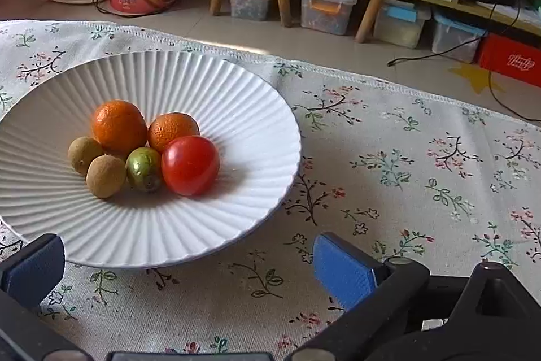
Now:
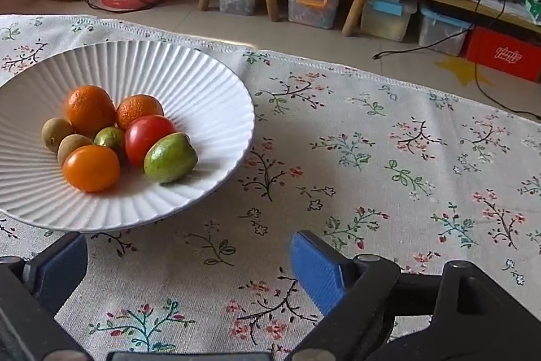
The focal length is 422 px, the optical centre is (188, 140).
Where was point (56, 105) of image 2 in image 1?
[80, 121]
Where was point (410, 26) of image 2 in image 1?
[423, 32]
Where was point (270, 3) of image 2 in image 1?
[283, 9]
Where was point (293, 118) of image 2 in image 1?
[331, 135]
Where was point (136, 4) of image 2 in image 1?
[147, 9]
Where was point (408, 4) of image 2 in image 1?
[422, 11]
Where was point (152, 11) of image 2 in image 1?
[162, 15]
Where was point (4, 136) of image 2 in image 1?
[25, 155]
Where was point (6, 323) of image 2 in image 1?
on the gripper
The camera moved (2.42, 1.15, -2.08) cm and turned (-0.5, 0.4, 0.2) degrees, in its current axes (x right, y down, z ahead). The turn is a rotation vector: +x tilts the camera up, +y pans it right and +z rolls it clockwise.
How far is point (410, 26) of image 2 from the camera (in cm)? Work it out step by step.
In image 1: (423, 32)
Lens distortion: too large to triangulate
Estimated depth ≈ 110.9 cm
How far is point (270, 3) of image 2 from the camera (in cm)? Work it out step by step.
In image 1: (283, 9)
Lens distortion: too large to triangulate
Estimated depth ≈ 116.6 cm
